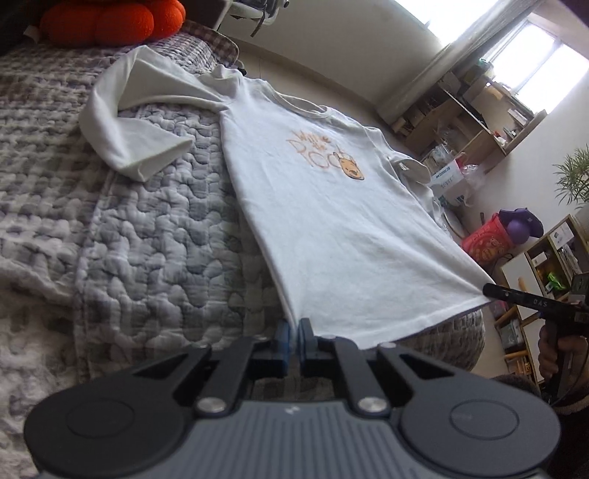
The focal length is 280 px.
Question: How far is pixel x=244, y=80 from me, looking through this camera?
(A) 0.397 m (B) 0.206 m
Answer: A

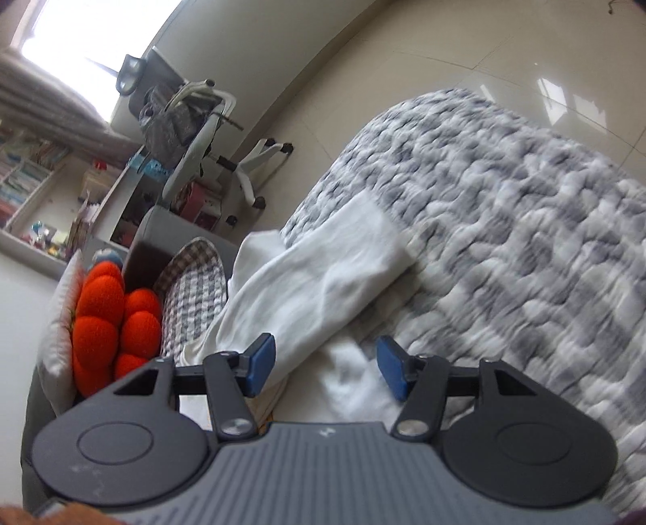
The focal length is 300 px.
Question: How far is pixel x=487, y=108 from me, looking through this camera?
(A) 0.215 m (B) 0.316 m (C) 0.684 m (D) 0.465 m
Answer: A

